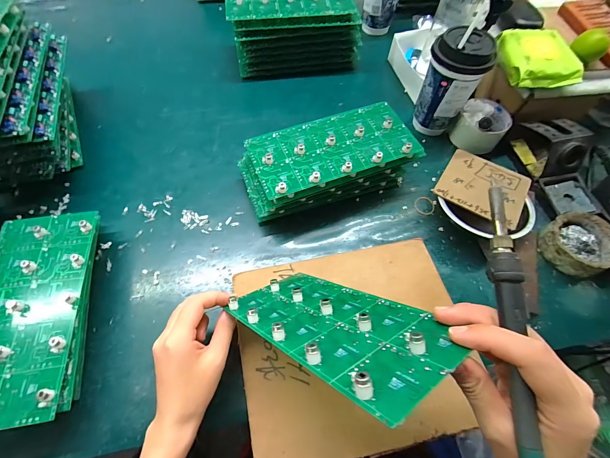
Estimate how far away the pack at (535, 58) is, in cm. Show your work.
Edge pixels: (497, 61), (581, 62)
Physical size: about 12.7 cm
Size in pixels = sqrt((581 - 497)^2 + (62 - 61)^2) = 84 px
Focal length: about 300 px
Depth = focal length * physical size / size in pixels = 300 * 12.7 / 84 = 45.4 cm
